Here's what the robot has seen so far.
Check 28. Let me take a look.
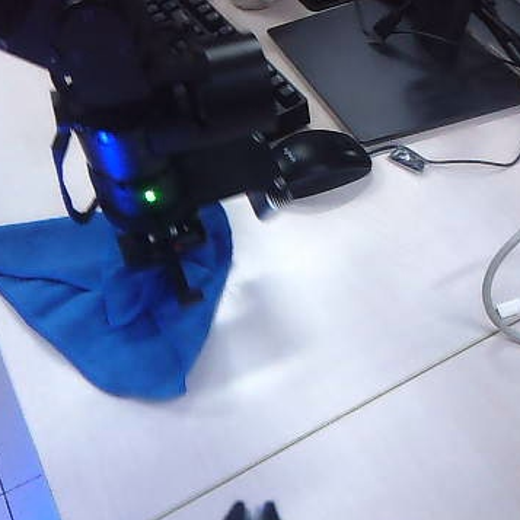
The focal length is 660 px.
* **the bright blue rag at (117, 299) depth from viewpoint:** 20in
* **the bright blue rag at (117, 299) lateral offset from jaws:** left by 6in
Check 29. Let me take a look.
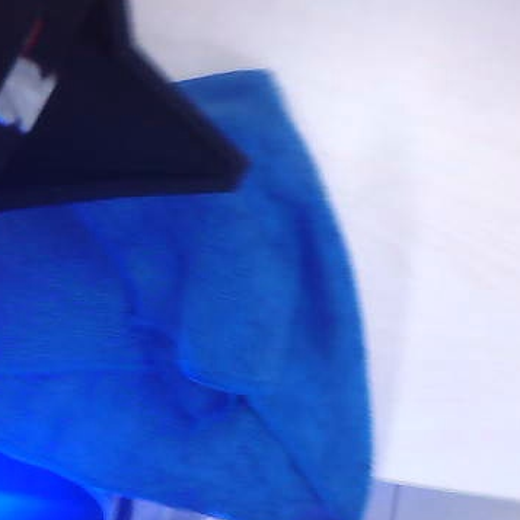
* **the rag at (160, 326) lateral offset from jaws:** left by 2in
